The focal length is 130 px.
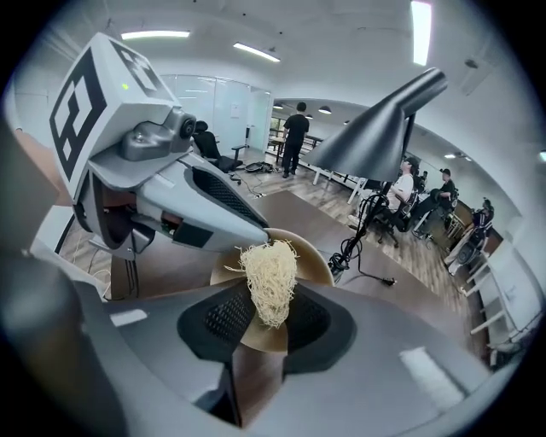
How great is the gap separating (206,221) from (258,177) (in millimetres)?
2726

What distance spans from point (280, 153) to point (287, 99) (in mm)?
1811

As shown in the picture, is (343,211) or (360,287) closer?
(360,287)

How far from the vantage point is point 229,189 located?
4.64 inches

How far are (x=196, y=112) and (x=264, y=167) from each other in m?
2.333

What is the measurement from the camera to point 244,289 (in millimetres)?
81

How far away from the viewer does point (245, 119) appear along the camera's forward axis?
3.453 meters

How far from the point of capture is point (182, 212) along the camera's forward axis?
0.063m

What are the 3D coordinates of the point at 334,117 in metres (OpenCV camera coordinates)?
(1.945, -2.956, 3.178)

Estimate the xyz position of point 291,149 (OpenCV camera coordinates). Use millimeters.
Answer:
(447, -1431, 2695)

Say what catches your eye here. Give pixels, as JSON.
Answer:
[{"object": "tan bowl", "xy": [312, 255]}]

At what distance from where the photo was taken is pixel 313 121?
3635mm

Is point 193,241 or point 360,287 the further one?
point 360,287

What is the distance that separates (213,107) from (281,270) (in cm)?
418.8

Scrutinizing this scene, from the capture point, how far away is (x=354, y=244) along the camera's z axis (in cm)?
27.6

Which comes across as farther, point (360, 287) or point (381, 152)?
point (360, 287)

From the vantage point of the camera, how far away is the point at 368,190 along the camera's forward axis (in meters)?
1.799

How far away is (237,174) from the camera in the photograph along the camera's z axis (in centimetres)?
263.0
